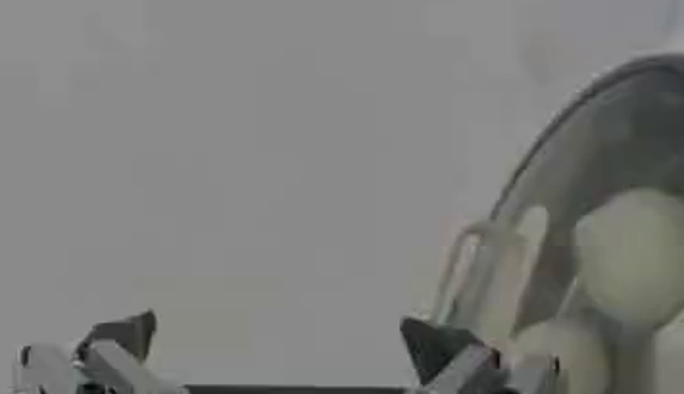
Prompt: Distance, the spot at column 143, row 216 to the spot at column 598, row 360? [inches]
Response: Straight line: 16.9 inches.

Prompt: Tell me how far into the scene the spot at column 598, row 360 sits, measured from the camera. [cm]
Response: The spot at column 598, row 360 sits about 39.0 centimetres away.

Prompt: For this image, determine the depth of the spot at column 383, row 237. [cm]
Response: Roughly 68.1 centimetres from the viewpoint.

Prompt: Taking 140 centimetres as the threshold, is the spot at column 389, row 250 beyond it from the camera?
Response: Nope.

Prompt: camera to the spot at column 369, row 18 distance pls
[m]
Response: Estimated at 0.711 metres.

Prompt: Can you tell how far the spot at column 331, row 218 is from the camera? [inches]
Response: Roughly 26.5 inches.

